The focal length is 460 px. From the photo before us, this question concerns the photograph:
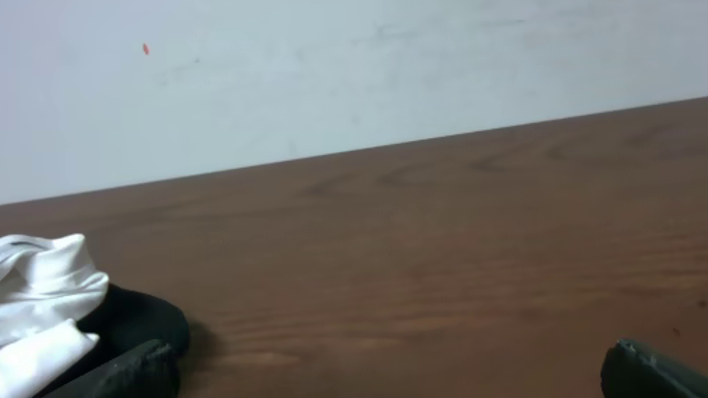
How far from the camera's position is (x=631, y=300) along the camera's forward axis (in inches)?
12.31

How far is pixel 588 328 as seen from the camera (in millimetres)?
299

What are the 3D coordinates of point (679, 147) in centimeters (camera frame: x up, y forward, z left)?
(6.1, 49.7, -38.1)

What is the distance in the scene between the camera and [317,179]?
22.16 inches

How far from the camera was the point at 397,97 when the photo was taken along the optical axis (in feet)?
1.92

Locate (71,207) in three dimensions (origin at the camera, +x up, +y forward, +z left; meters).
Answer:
(-0.011, 0.599, 0.353)

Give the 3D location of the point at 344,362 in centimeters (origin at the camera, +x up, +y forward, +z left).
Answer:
(-11.2, 31.1, 0.6)

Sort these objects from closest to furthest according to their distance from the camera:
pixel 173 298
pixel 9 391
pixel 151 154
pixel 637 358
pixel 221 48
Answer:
pixel 637 358 < pixel 9 391 < pixel 173 298 < pixel 221 48 < pixel 151 154

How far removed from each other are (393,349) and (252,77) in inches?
15.34

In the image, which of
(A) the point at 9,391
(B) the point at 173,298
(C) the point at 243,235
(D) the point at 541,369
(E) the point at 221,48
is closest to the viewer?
(A) the point at 9,391

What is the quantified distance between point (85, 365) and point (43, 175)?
481mm

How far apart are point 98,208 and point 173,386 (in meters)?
0.56

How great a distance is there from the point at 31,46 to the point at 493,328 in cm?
58.1

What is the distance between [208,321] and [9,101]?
1.366ft

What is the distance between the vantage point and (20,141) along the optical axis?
59.6 centimetres

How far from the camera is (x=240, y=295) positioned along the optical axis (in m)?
0.39

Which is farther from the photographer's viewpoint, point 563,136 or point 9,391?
point 563,136

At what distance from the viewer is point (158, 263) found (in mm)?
455

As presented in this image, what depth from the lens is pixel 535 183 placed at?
1.566 ft

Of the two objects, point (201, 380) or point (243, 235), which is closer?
point (201, 380)

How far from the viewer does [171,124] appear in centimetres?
59.3

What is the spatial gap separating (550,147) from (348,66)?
27.0cm

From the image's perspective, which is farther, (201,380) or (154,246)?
(154,246)
